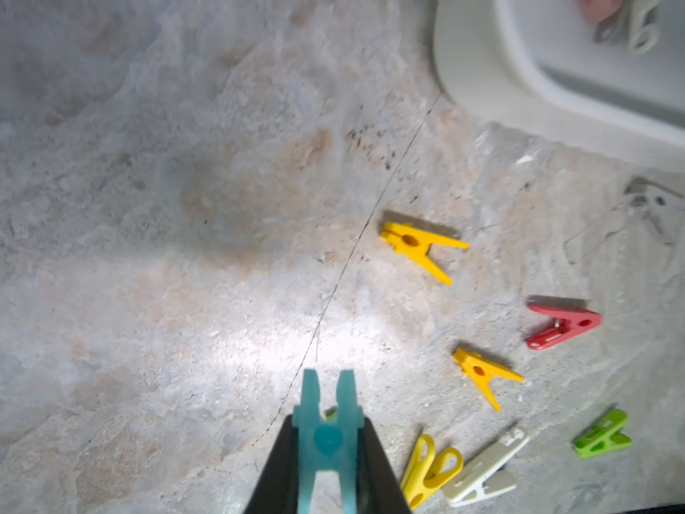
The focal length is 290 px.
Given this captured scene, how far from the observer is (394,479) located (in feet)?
0.219

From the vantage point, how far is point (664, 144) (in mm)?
147

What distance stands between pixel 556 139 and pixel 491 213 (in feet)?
0.184

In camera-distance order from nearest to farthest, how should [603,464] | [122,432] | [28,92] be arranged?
[28,92]
[122,432]
[603,464]

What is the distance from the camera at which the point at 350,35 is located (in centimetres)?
16.2

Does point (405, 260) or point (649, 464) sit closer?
point (405, 260)

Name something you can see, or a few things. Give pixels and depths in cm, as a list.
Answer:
- teal clothespin [327, 437]: 7.9 cm

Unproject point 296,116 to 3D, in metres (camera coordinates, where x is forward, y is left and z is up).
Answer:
(0.162, 0.027, 0.074)

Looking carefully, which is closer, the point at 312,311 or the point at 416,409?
the point at 312,311

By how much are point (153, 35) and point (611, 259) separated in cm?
33.0

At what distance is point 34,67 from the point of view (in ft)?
0.425

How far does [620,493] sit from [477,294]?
0.256 meters

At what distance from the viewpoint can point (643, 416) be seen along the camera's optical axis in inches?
10.73

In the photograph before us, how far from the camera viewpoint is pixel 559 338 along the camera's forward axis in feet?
0.717

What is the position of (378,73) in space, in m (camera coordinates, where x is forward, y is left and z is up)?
(0.169, -0.020, 0.098)

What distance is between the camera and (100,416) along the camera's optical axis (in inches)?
6.43

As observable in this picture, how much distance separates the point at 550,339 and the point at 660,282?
0.111 meters

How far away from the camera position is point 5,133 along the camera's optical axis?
131mm
